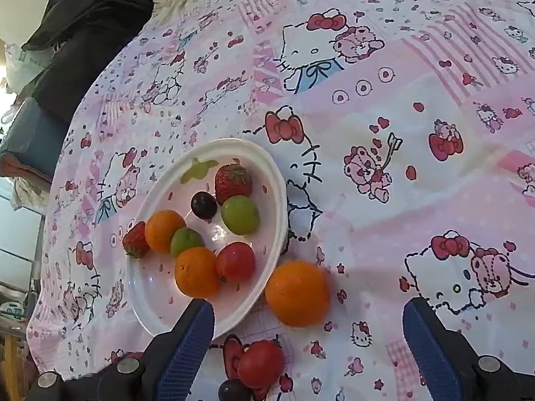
**Question:** Can I get the width of the red strawberry located at <232, 180>?
**Answer:** around 34 mm

**Question:** What is the depth value of the red strawberry located at <232, 180>?
**Answer:** around 260 mm

**Question:** Any idea how wide the orange located at <296, 292> is?
**Answer:** around 40 mm

**Question:** depth of the orange located at <296, 292>
**Answer:** around 187 mm

**Question:** which is deeper the small red tomato located at <260, 367> or the plate
**Answer:** the plate

**Question:** How distant is the small red tomato located at <260, 367> from the red strawberry located at <232, 180>?
**Answer:** around 153 mm

